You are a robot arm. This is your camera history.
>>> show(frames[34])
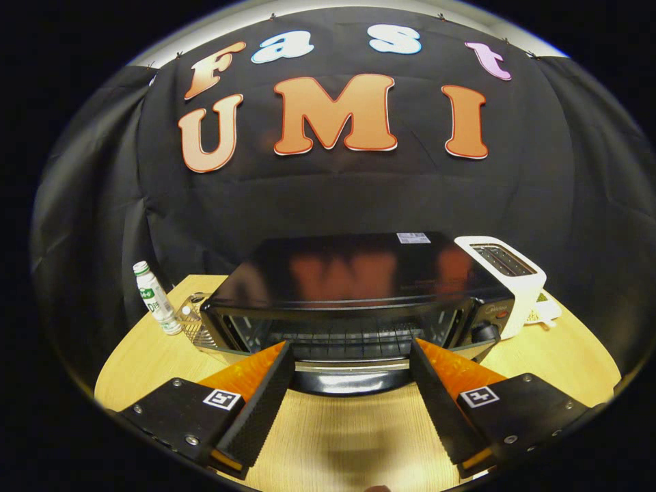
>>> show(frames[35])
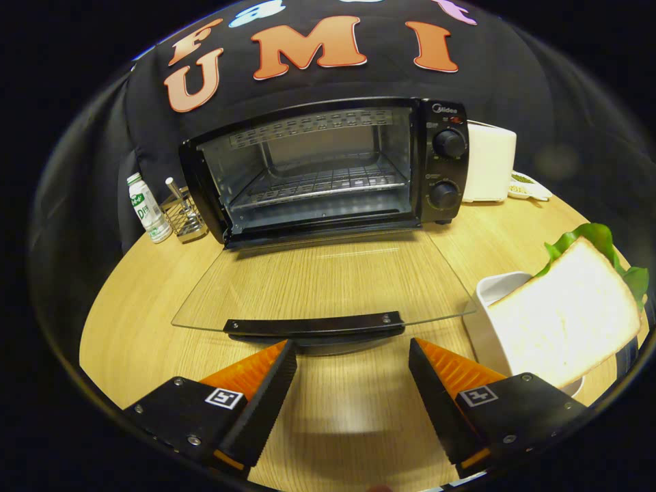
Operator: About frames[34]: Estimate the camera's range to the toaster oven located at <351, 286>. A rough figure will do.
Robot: It's roughly 205 millimetres from the lens.
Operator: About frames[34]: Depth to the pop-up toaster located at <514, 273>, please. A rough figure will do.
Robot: 255 millimetres or so.
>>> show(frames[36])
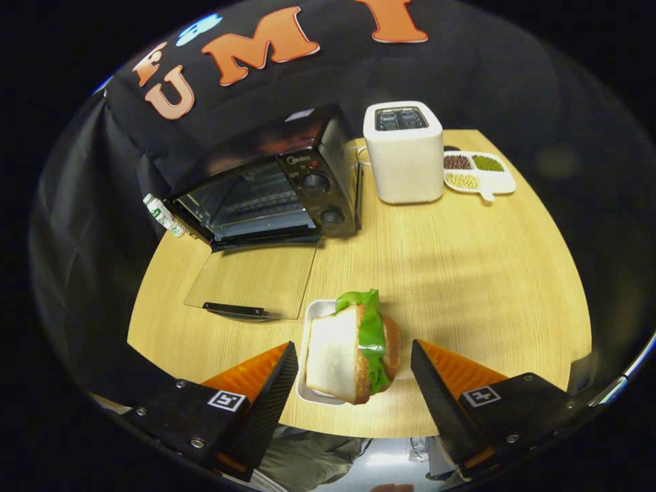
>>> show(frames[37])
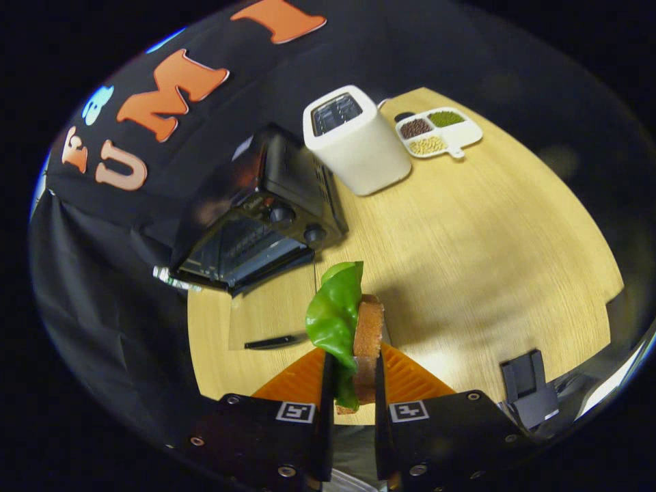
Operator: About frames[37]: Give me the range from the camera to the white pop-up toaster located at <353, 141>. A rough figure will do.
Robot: About 265 millimetres from the camera.
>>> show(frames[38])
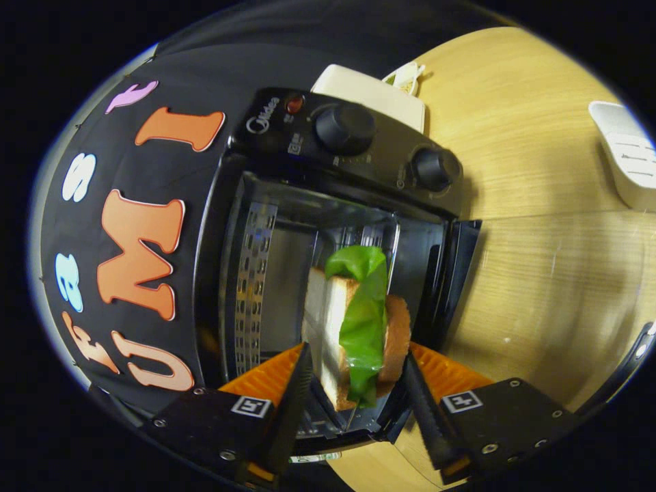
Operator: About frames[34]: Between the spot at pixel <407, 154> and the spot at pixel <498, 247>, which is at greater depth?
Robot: The spot at pixel <407, 154> sits farther back.
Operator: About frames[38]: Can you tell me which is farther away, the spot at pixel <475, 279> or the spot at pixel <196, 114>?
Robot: It would be the spot at pixel <196, 114>.
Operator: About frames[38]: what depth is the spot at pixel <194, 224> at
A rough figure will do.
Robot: Around 490 millimetres.
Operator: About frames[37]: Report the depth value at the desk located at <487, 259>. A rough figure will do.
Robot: Maybe 239 millimetres.
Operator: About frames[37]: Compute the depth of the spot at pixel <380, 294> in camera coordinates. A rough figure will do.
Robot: Somewhere near 316 millimetres.
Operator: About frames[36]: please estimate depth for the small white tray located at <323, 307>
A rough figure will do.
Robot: I'd estimate 280 millimetres.
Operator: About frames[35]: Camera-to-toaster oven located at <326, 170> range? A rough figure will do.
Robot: The depth is 406 millimetres.
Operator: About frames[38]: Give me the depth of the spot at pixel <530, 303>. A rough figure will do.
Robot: It's 100 millimetres away.
